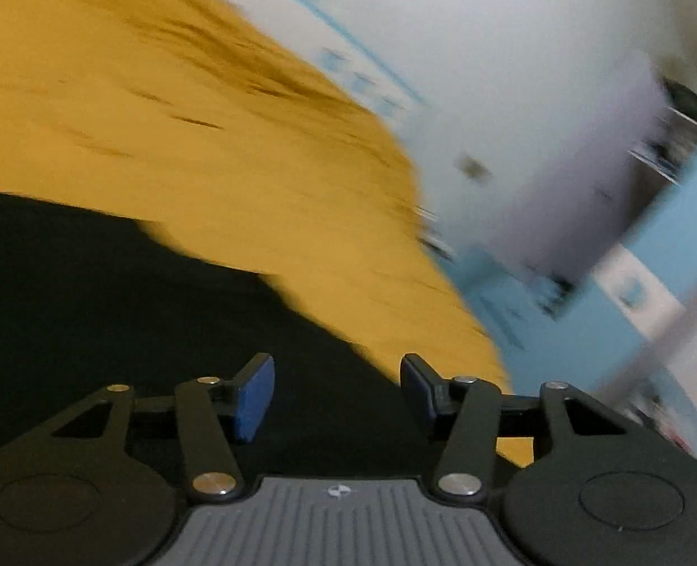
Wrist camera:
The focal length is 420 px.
| the spot at column 278, row 12 distance to camera | 1.53 m |
| the spot at column 249, row 329 camera range | 0.39 m |
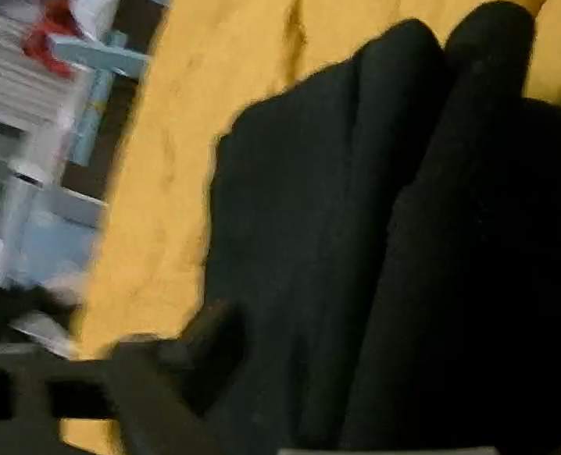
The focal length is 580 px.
| the spot at column 19, row 135 distance to camera | 3.11 m |
| the spot at column 183, row 98 camera range | 0.73 m |
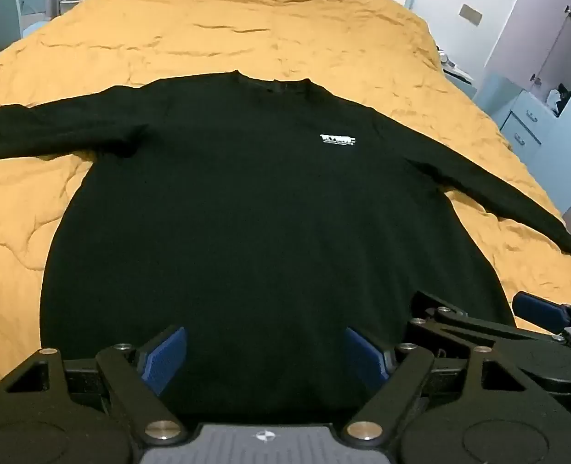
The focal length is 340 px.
| the spot at column 392, row 127 distance to camera | 0.68 m |
| the spot at column 506, row 263 camera range | 0.44 m |
